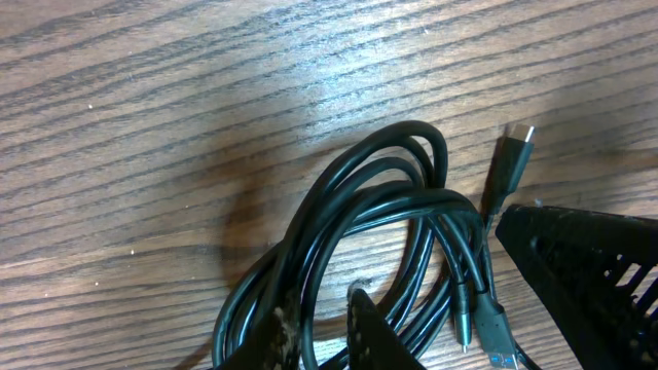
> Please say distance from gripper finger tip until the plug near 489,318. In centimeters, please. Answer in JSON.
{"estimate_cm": 10.0}
